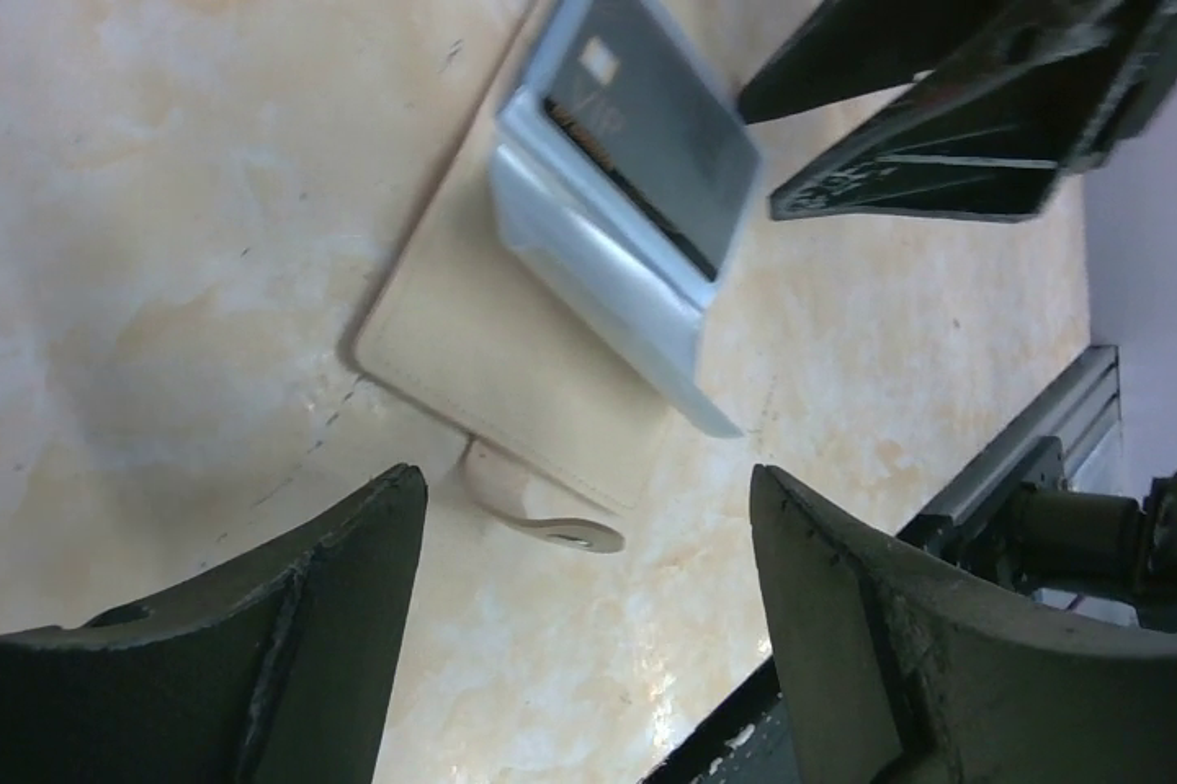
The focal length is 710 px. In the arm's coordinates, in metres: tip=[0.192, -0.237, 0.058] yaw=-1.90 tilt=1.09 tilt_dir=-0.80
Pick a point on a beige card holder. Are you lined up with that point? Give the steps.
Beige card holder: at (474, 342)
Spot straight below the gripper: (466, 471)
Error right in the image ≈ 0.001 m
Error up in the image ≈ 0.034 m
Image right, in the arm's axes = (cos(yaw), sin(yaw)) = (cos(-1.90), sin(-1.90)) = (-0.323, -0.946)
Image up, in the arm's axes = (-sin(yaw), cos(yaw)) = (0.946, -0.323)
Move = error right × image right + error up × image up = 0.001 × (-0.323, -0.946) + 0.034 × (0.946, -0.323) = (0.032, -0.012) m
Goal = tip + move = (0.192, -0.237) + (0.032, -0.012) = (0.224, -0.249) m
Length of the move = √(0.032² + (-0.012)²) = 0.034 m
Lined up (within 0.02 m)? 0.034 ≥ 0.02, so no
